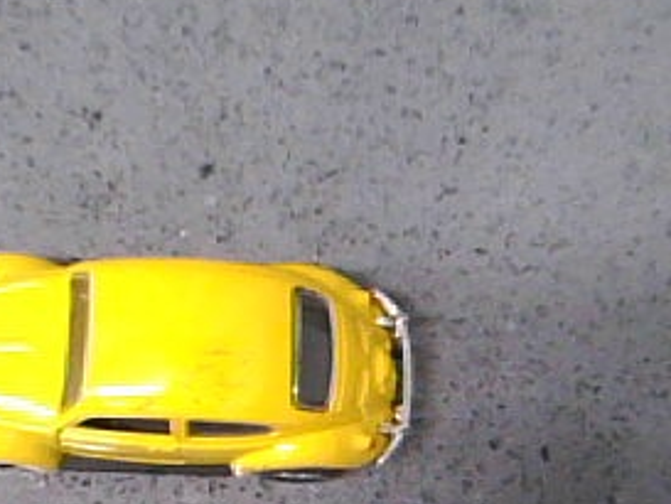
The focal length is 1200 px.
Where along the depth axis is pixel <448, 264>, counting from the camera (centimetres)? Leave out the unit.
29.9
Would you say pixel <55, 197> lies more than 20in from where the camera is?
No
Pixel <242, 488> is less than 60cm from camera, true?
Yes
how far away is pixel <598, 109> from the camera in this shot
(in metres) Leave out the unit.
0.317
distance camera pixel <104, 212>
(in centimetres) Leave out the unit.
29.6
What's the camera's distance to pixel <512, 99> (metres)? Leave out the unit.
0.316
